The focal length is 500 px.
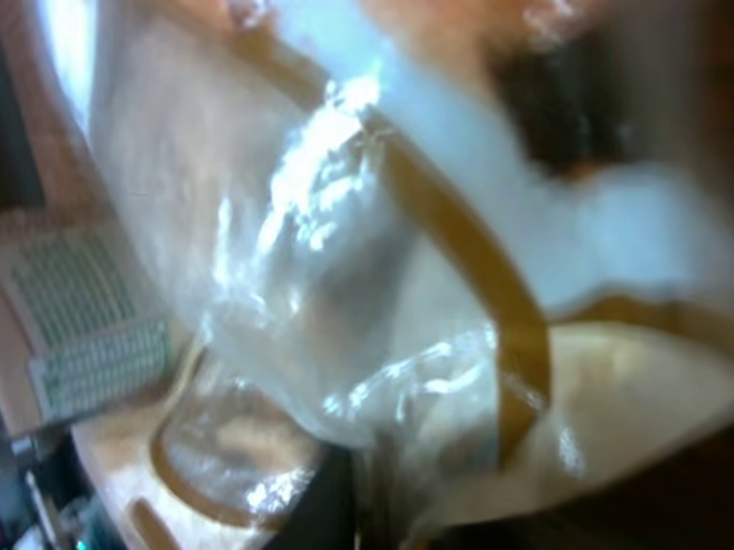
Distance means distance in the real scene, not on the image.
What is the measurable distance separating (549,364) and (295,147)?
6.3 cm

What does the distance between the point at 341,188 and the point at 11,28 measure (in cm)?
29.3

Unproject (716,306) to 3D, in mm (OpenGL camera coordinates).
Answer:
(41, -4, -54)

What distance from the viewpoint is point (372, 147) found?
0.279 feet

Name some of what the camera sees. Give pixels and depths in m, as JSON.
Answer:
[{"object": "label", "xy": [77, 312], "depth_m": 0.138}]

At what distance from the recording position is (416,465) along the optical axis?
0.082 m

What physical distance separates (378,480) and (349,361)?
0.97 inches

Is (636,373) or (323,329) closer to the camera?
(636,373)

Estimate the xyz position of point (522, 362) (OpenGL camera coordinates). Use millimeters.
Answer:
(23, -13, -73)

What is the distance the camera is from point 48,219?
0.503 feet

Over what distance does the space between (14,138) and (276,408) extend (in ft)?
1.130

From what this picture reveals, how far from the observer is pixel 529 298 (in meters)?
0.071

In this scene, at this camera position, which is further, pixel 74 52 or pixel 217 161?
pixel 74 52

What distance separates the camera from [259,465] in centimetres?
11.8

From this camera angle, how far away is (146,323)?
0.469 feet

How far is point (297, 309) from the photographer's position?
10.5 cm

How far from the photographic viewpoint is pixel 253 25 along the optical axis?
0.106 m

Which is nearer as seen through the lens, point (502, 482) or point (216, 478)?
point (502, 482)
